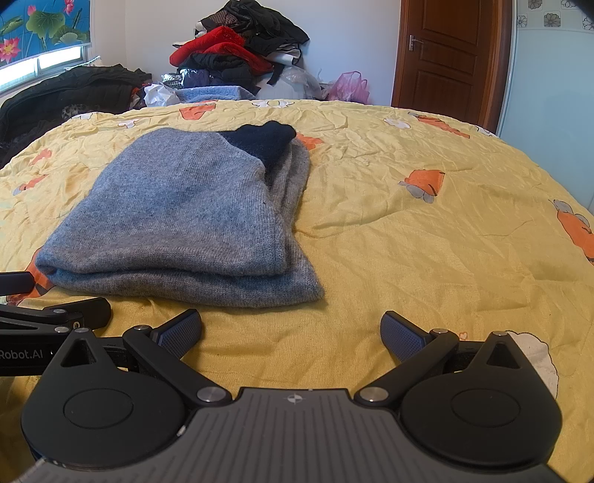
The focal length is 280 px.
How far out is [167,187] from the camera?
19.7 centimetres

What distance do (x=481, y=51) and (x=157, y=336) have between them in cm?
274.3

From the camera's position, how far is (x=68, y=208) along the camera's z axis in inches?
9.25

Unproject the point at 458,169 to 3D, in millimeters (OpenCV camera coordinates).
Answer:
(234, -112, 331)

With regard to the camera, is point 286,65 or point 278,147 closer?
point 278,147

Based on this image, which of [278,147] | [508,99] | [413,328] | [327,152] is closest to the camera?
[413,328]

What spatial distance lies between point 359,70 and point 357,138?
202.2cm

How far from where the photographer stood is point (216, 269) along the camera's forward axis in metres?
0.14

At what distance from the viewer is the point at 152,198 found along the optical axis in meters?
0.19

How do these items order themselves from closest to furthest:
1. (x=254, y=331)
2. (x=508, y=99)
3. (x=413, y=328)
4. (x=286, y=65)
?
(x=413, y=328) < (x=254, y=331) < (x=508, y=99) < (x=286, y=65)

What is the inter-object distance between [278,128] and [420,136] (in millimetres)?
314

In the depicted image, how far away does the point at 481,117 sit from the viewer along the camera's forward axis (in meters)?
1.84

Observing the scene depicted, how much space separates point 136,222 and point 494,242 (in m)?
0.30

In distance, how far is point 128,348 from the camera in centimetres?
7.1

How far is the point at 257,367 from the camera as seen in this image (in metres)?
0.12

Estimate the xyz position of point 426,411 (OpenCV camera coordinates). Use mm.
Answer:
(29, 36, 48)

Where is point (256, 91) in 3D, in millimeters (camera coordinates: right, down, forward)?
(-249, -1044, 1625)

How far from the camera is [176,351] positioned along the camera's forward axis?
0.10m

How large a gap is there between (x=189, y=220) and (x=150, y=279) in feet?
0.18

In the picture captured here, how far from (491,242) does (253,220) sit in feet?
0.66

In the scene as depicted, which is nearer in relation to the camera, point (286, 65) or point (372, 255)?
point (372, 255)

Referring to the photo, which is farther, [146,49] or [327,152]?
[146,49]

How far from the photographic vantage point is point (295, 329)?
0.461ft
